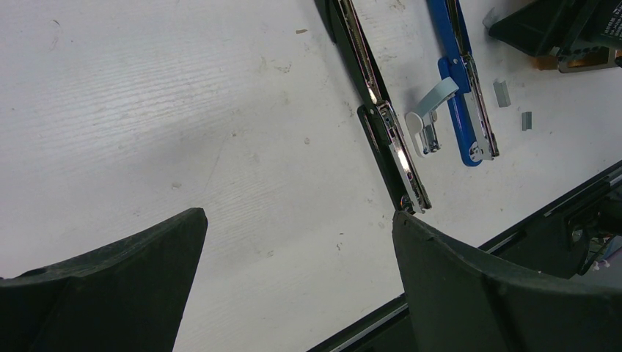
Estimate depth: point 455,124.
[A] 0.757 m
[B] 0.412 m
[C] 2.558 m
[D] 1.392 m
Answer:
[B]
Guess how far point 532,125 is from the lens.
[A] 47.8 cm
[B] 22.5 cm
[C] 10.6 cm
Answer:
[A]
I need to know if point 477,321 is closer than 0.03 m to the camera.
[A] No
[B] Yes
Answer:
[A]
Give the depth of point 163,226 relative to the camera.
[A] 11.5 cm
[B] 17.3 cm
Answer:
[A]
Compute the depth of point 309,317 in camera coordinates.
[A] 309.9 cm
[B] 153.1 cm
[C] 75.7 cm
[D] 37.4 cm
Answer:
[D]
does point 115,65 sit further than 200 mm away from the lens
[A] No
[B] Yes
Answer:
[B]
